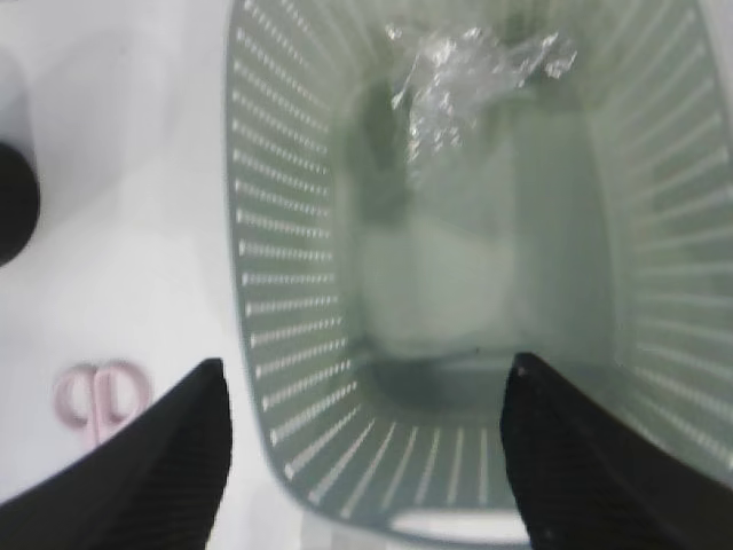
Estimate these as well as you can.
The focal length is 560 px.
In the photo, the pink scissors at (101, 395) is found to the left of the gripper.
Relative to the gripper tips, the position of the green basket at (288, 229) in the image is higher.
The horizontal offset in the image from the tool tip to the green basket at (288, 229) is 3 cm to the left.
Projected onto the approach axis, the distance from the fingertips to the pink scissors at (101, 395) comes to 15 cm.
